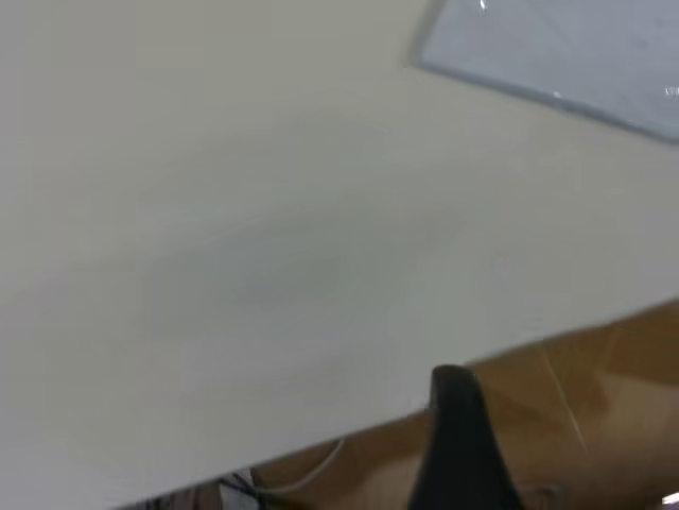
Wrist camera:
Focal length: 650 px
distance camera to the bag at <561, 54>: 55.8 centimeters.
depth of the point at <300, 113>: 54.8 centimeters.
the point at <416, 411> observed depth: 46.2 centimeters.
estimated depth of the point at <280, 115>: 54.8 centimeters.
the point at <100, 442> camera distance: 45.7 centimeters.
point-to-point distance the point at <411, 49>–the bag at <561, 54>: 12.8 centimeters.
